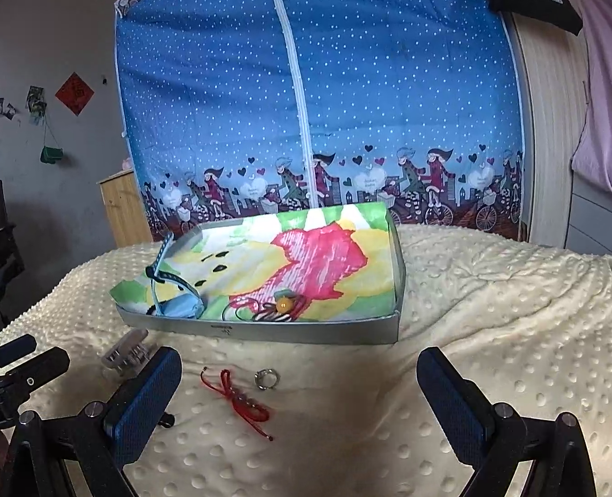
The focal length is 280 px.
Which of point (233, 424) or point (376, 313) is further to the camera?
point (376, 313)

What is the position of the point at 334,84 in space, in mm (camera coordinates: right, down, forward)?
(91, -508, 754)

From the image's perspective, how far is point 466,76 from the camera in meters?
0.64

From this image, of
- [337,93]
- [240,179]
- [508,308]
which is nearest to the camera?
[508,308]

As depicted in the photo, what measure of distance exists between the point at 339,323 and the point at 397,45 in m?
0.86

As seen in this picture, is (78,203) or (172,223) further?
(78,203)

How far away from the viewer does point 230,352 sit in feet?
0.84

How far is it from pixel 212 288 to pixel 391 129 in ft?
2.28

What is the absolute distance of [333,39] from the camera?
0.70 metres

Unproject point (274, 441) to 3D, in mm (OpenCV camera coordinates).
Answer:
(-22, 137, 164)

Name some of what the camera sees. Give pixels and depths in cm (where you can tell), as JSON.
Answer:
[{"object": "painted paper", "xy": [321, 253], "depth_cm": 39.8}, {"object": "red string bracelet", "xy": [244, 401]}, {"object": "small silver ring", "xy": [265, 378]}]

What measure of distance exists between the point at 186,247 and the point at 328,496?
44.9cm

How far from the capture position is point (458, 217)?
805mm

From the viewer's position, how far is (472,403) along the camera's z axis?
6.4 centimetres

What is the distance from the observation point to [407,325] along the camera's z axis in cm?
24.2

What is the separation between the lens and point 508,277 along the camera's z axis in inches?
10.49

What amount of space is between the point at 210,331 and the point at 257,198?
0.72 m

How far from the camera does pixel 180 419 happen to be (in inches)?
7.00
